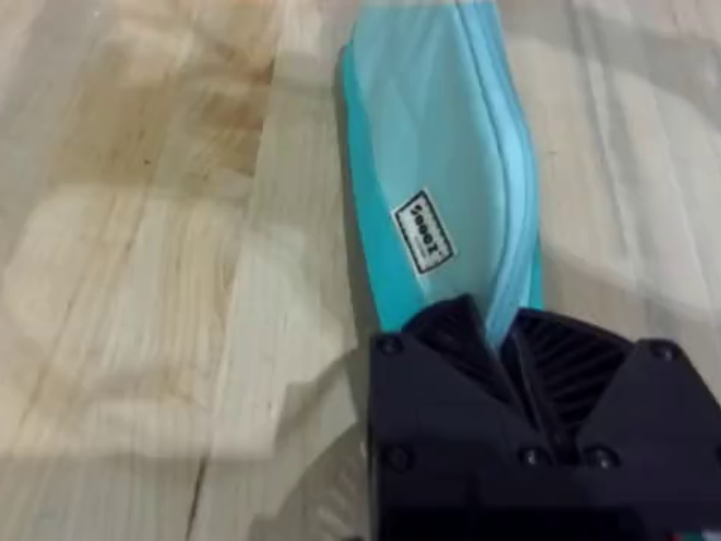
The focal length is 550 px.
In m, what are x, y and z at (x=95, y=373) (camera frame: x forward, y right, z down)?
(0.214, -0.104, 0.040)

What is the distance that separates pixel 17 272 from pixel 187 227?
0.070 m

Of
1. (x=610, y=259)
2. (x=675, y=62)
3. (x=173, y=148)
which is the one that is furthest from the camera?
(x=675, y=62)

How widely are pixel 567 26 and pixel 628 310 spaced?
244mm

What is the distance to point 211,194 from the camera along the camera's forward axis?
267 mm

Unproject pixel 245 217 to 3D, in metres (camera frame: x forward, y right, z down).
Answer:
(0.266, -0.056, -0.026)

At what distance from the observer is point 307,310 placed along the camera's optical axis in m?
0.253

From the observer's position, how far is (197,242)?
0.253 metres

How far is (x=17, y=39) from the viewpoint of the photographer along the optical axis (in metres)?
0.276

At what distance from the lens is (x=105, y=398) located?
21.1 cm

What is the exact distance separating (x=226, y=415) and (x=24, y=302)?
9.2 centimetres

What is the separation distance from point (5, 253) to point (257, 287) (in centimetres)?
10.4

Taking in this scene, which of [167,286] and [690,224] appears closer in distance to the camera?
[167,286]

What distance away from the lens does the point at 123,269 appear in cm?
23.7

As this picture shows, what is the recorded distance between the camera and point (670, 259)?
1.123 feet

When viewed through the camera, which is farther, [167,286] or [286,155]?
[286,155]

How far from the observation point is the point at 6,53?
270mm
